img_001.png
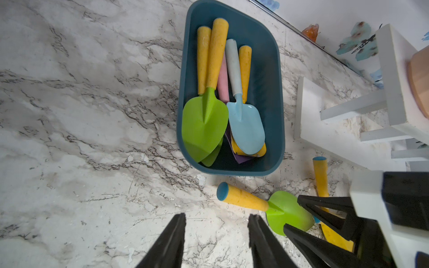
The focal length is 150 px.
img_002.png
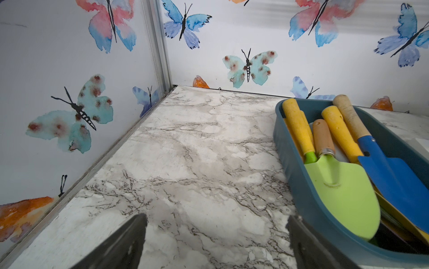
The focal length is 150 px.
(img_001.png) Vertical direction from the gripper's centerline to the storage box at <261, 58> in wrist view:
up
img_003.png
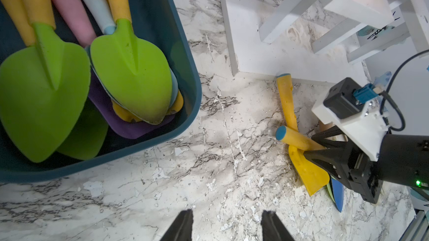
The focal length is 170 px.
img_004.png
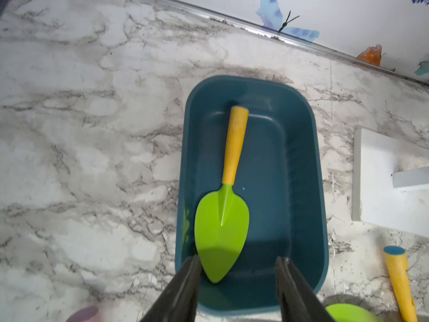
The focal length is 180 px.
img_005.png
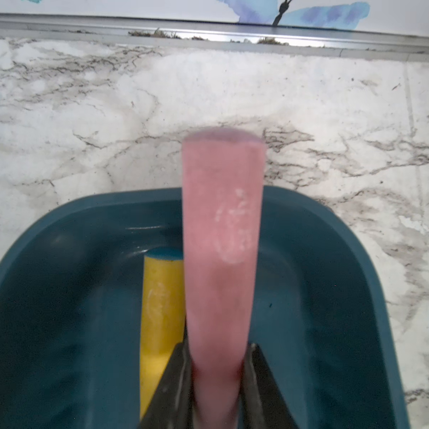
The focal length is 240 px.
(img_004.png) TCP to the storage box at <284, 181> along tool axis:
17 cm
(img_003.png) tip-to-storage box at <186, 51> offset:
4 cm to the left, 7 cm up and 12 cm forward
